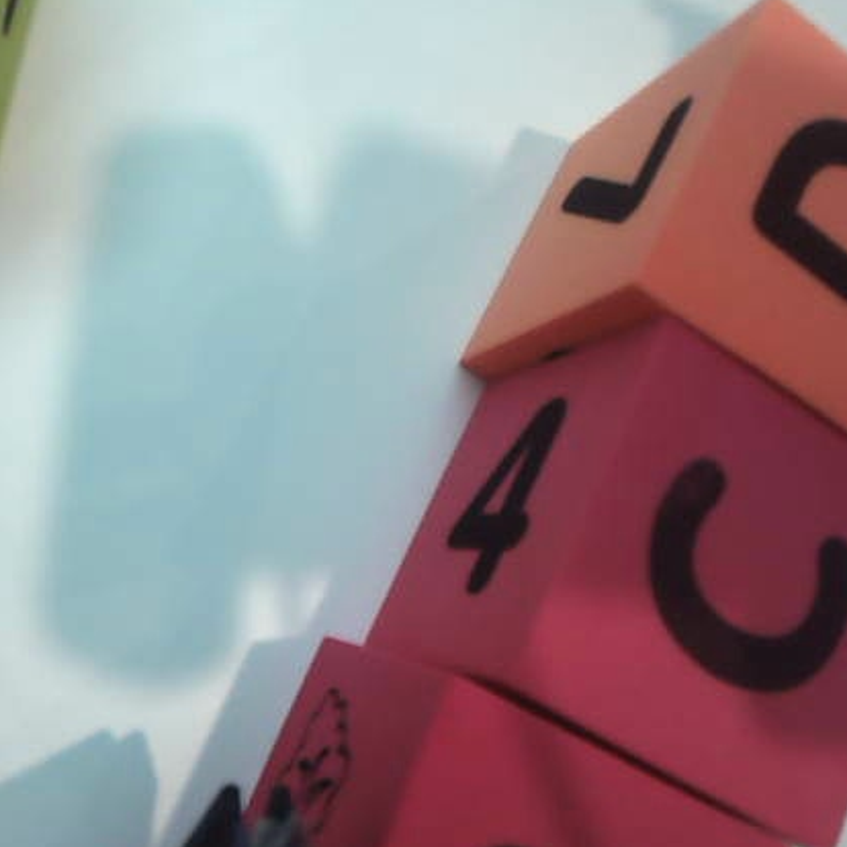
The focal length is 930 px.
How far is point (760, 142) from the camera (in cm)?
12.0
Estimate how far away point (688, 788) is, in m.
0.109
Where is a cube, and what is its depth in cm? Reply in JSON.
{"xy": [766, 199], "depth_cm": 12.0}
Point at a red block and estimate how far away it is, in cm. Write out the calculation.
Location: (657, 551)
Opposite edges: (602, 737), (767, 383)
Size in pixels = sqrt((767 - 602)**2 + (737 - 383)**2) = 391 px
Actual size ~ 4.9 cm
Distance from the camera = focal length * actual size / size in pixels = 930 * 4.9 / 391 = 11.7 cm
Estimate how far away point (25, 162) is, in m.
0.140
